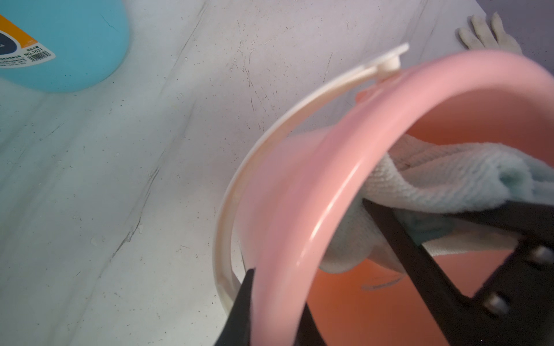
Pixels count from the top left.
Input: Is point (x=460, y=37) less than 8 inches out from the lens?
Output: no
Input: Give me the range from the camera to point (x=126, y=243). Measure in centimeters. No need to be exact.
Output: 25 centimeters
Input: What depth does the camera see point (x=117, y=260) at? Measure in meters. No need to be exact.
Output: 0.25 meters
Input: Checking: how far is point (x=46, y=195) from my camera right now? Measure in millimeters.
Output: 244 millimeters
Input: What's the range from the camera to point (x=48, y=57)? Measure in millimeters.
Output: 193 millimeters
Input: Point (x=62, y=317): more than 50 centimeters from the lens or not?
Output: no
